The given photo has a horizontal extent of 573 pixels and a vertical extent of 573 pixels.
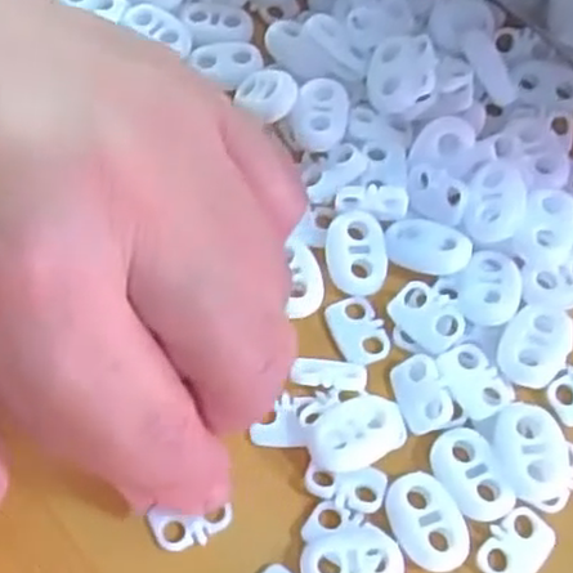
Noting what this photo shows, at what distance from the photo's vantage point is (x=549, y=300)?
0.221 metres

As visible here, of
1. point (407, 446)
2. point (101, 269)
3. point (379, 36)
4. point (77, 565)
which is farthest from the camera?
point (379, 36)

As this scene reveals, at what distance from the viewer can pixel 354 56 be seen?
0.817ft

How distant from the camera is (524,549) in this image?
19.5 cm

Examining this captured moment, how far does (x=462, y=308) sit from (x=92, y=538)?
105 mm

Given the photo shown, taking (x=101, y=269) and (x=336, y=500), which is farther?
(x=336, y=500)

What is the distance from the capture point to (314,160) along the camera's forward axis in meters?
0.237

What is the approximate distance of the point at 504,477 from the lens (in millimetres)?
199

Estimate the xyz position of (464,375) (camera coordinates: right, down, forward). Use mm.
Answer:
(42, 21, 210)

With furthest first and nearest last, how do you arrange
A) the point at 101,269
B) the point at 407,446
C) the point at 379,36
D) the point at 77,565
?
the point at 379,36 > the point at 407,446 > the point at 77,565 > the point at 101,269

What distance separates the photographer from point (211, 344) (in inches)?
5.96

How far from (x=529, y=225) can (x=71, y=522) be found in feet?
0.431

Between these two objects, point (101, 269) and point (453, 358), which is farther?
point (453, 358)

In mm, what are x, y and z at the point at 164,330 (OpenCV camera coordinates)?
(-21, 8, 149)

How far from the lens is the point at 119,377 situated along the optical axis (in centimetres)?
14.4

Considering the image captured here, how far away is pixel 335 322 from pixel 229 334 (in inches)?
2.86

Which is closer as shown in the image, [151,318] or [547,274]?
[151,318]

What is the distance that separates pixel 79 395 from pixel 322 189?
0.110 m

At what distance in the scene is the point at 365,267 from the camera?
0.730 ft

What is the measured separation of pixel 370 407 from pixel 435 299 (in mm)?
35

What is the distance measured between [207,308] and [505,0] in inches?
6.52

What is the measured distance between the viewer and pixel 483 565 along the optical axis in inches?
7.62

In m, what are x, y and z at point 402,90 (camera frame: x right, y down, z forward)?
(0.030, -0.052, 0.240)
